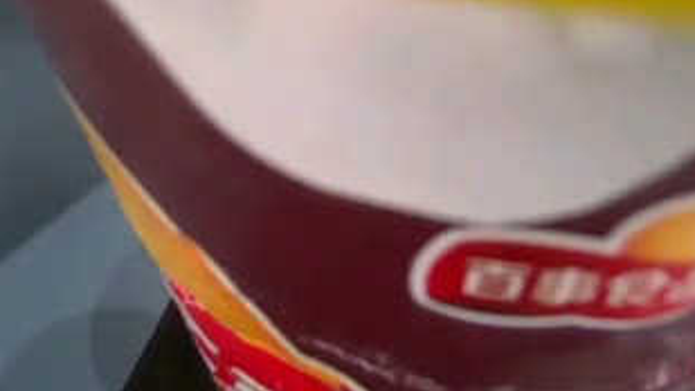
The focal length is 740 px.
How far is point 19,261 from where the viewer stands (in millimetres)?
267

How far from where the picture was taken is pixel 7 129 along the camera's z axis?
0.31 m

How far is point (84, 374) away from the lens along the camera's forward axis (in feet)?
0.80

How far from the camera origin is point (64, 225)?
0.28 metres

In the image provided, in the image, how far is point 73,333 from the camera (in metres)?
0.25

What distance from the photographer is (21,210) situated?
281 mm

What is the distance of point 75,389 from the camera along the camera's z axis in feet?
0.78

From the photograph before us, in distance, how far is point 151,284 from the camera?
26.6 cm
